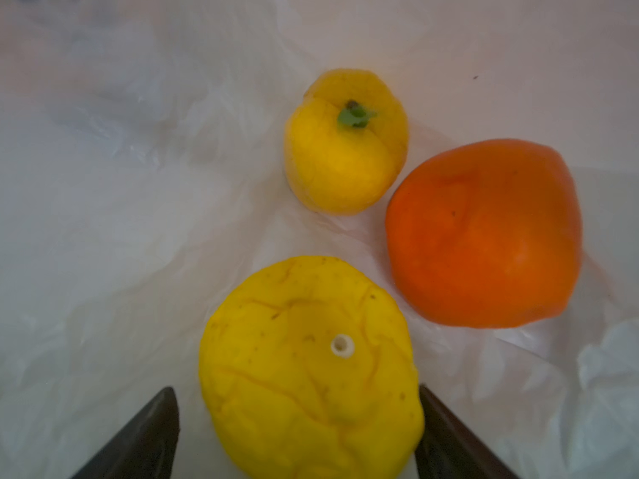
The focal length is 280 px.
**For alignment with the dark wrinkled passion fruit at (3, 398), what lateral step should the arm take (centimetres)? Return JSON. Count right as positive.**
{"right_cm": null}

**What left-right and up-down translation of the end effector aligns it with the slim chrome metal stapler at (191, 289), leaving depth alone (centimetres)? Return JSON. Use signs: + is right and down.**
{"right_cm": null, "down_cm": null}

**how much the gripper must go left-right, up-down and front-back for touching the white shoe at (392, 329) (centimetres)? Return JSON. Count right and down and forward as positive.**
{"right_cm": null, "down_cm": null, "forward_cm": null}

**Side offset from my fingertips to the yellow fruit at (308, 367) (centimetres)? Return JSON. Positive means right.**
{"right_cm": 0.3}

